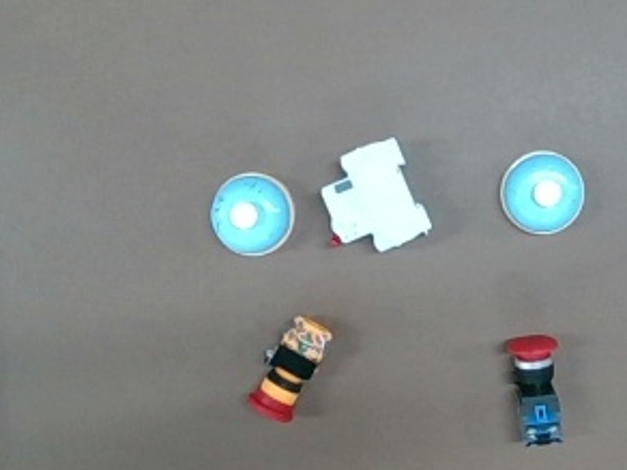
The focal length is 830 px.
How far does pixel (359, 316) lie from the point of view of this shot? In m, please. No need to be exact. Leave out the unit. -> 0.66
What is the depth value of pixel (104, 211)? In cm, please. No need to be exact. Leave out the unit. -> 68
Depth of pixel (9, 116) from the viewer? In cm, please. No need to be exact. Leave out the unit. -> 69
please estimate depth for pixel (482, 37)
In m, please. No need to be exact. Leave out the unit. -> 0.63
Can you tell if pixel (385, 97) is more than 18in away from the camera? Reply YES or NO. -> YES
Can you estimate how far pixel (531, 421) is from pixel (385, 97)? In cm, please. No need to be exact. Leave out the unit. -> 27
